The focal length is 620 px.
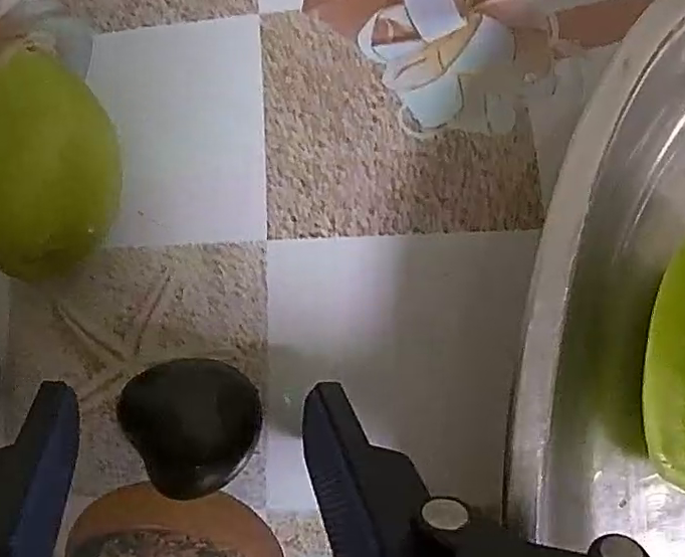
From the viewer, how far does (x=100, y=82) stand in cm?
14.9

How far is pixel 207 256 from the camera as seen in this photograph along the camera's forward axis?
0.141m

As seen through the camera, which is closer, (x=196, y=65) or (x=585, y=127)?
(x=585, y=127)

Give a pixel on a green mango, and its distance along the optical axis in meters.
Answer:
[38,163], 0.110 meters

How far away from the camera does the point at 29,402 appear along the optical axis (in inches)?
5.32

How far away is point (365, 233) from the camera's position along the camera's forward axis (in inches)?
5.58

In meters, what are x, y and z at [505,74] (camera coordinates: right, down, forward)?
(0.044, -0.050, 0.148)

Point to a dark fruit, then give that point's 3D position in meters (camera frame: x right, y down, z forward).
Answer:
[188, 427], at (-0.029, 0.029, 0.113)

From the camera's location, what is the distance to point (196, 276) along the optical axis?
0.461ft

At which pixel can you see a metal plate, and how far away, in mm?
(590, 174), 110 mm

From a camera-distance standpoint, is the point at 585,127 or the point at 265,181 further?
the point at 265,181

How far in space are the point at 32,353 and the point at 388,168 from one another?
9.8 centimetres

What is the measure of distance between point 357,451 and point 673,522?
0.094m

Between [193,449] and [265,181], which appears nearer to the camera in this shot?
[193,449]

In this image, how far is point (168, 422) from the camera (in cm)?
11.3

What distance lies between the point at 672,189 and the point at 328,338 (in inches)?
3.69

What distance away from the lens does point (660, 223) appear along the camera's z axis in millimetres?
138

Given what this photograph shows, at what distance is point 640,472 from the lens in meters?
0.130

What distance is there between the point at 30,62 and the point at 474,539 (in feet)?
0.428

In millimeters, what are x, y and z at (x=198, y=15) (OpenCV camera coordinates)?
(-36, -71, 152)
